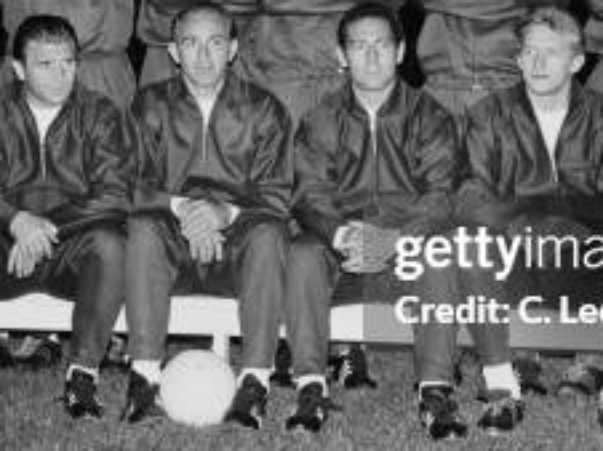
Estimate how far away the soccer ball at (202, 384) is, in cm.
487.5
